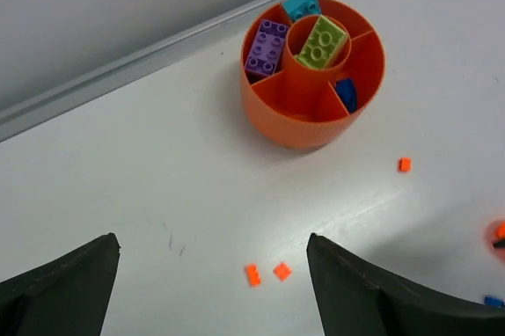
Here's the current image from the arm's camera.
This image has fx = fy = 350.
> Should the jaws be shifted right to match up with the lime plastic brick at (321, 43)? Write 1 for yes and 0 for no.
1
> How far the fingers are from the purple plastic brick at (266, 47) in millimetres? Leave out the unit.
281
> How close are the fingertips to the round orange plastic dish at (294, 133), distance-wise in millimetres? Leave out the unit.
247
